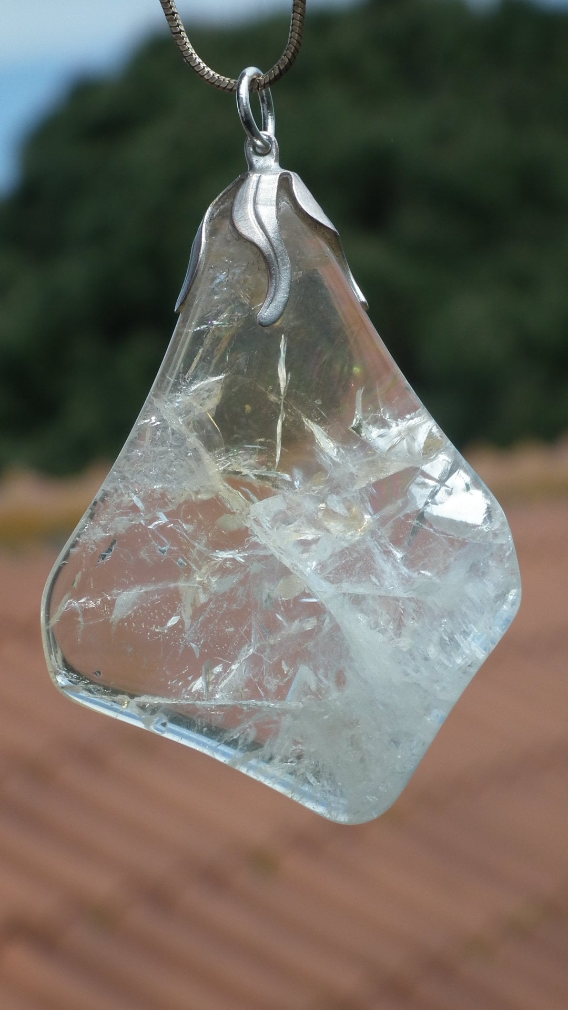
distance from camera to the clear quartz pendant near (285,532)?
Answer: 4.2 in
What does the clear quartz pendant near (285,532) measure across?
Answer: 1.2 in
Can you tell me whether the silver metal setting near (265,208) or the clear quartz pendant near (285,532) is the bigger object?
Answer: the clear quartz pendant
